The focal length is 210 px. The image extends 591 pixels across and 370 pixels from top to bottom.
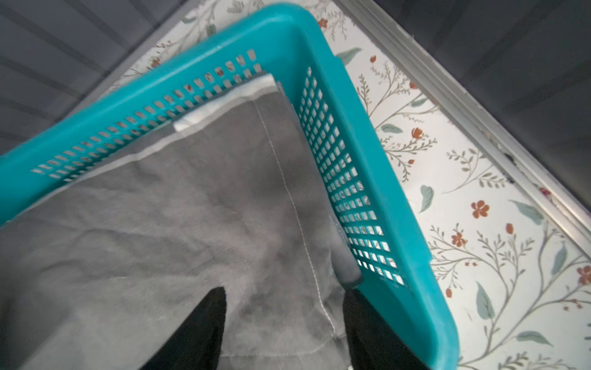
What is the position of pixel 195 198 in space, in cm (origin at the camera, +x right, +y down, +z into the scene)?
(-7.5, 1.2, 16.6)

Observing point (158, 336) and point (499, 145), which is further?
point (499, 145)

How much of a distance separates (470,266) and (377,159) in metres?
0.176

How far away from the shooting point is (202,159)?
0.169 metres

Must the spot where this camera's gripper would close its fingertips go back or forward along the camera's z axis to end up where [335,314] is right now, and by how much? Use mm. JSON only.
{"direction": "forward", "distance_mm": 54}

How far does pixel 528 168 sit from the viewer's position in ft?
0.729

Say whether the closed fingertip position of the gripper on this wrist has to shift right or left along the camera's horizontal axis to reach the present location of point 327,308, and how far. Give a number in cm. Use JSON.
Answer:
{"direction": "right", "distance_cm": 2.7}

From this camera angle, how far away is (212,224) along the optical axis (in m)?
0.162

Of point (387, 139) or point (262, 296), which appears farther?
point (387, 139)

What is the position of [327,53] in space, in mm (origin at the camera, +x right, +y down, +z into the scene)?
(27, -84, 144)

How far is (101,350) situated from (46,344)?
0.041m

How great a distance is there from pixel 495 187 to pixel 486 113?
0.092m

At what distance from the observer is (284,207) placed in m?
0.160

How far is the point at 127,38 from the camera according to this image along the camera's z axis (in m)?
0.293

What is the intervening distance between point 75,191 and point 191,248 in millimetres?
113

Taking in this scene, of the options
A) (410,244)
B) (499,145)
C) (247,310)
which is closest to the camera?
(410,244)

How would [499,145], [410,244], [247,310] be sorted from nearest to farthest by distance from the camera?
[410,244]
[247,310]
[499,145]

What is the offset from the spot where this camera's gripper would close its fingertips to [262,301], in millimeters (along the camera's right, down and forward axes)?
(-21, 32, 60)

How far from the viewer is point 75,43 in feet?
0.871

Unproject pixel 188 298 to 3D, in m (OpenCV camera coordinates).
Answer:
(-0.078, 0.083, 0.160)

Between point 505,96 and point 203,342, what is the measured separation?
1.119 feet

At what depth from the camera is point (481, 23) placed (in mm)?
208

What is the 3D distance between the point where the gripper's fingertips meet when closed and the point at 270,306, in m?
0.070

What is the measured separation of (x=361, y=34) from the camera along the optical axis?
0.843 feet

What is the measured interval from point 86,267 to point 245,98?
0.602ft

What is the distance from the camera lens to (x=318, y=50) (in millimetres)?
145

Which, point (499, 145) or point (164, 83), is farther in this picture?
point (499, 145)
